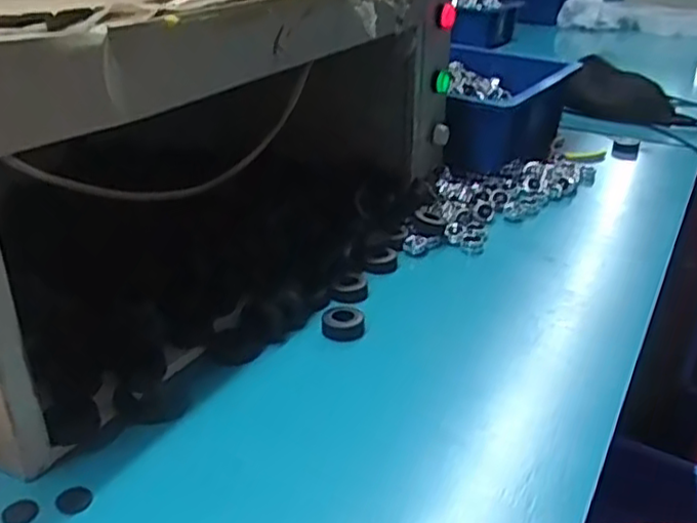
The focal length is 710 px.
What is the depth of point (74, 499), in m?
0.457
